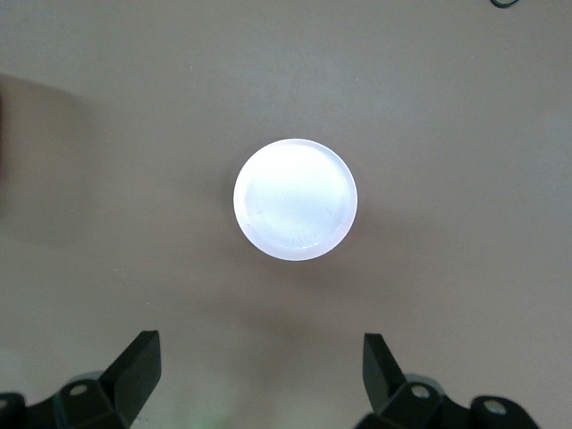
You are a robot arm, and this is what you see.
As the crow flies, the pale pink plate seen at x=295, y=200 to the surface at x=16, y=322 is 553 millimeters.
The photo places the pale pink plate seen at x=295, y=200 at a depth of 535 millimeters.
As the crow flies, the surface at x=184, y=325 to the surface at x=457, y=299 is 462 millimeters.
